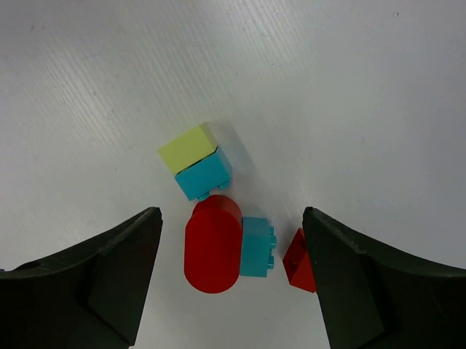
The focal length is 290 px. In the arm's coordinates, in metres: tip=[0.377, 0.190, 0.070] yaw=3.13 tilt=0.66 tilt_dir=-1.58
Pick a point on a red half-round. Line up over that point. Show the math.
Red half-round: at (214, 230)
Going straight down, the gripper lands at: (232, 183)
Error right in the picture ≈ -0.012 m
Error up in the picture ≈ -0.025 m
Picture right, in the arm's axes = (cos(yaw), sin(yaw)) = (cos(3.13), sin(3.13)) = (-1.000, 0.012)
Picture up, in the arm's axes = (-sin(yaw), cos(yaw)) = (-0.012, -1.000)
Move = error right × picture right + error up × picture up = -0.012 × (-1.000, 0.012) + (-0.025) × (-0.012, -1.000) = (0.012, 0.025) m
Goal = tip + move = (0.377, 0.190) + (0.012, 0.025) = (0.389, 0.215) m
Length of the move = √(0.012² + 0.025²) = 0.028 m
Lined up before moving (within 0.02 m)? 0.028 ≥ 0.02, so no
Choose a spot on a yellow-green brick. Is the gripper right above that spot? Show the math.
Yellow-green brick: at (196, 145)
Going straight down, the gripper lands at: (232, 183)
Error right in the picture ≈ -0.021 m
Error up in the picture ≈ 0.032 m
Picture right, in the arm's axes = (cos(yaw), sin(yaw)) = (cos(3.13), sin(3.13)) = (-1.000, 0.012)
Picture up, in the arm's axes = (-sin(yaw), cos(yaw)) = (-0.012, -1.000)
Move = error right × picture right + error up × picture up = -0.021 × (-1.000, 0.012) + 0.032 × (-0.012, -1.000) = (0.021, -0.032) m
Goal = tip + move = (0.377, 0.190) + (0.021, -0.032) = (0.398, 0.158) m
Length of the move = √(0.021² + (-0.032)²) = 0.038 m
Lined up (within 0.02 m)? 0.038 ≥ 0.02, so no
